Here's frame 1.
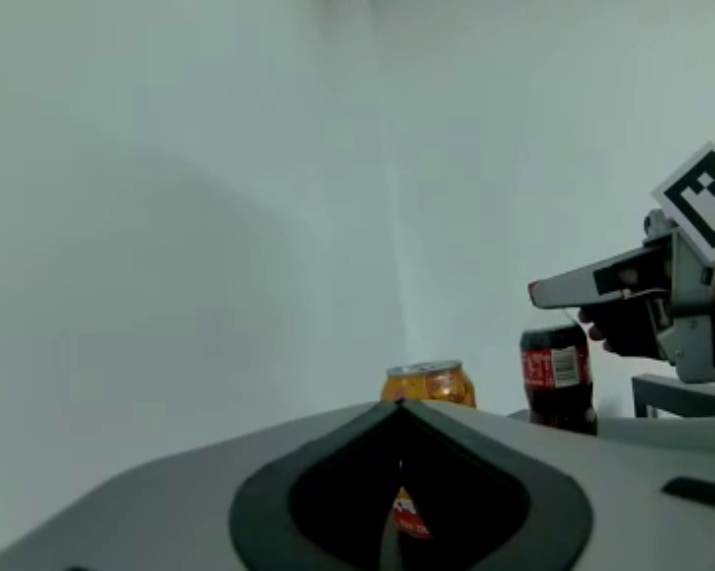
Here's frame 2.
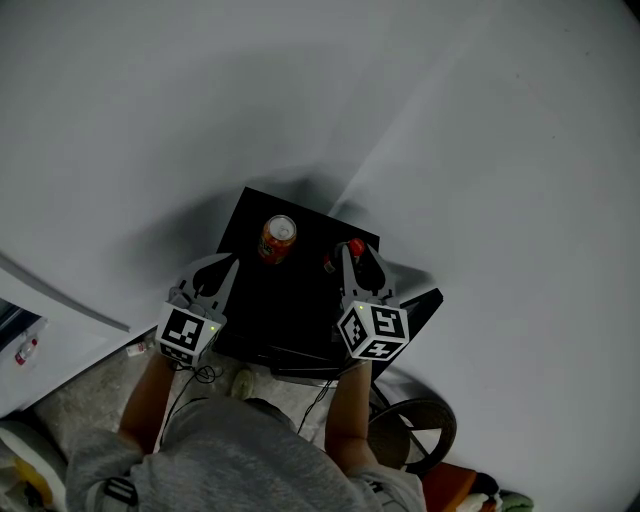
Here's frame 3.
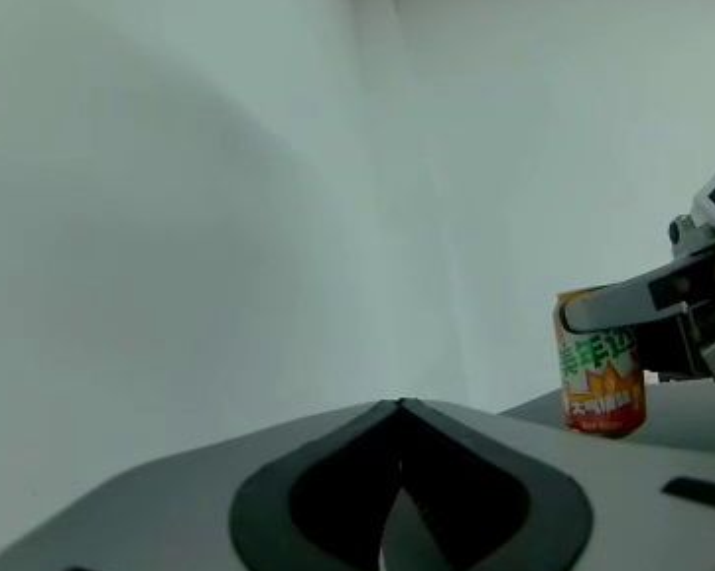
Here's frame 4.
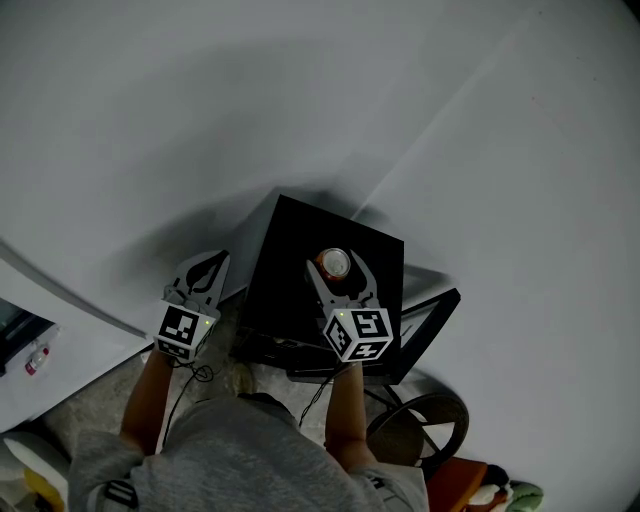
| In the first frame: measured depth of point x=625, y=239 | 19.0 in |
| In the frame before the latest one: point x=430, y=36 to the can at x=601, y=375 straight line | 43.0 in |
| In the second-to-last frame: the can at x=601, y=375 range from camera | 6.7 in |
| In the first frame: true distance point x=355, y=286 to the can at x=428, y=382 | 17.1 in |
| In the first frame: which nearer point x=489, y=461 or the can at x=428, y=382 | Point x=489, y=461 |
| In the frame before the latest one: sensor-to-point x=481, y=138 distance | 26.9 in |
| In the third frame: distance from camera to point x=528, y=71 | 25.6 in |
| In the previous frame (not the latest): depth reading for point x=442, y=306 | 24.9 in |
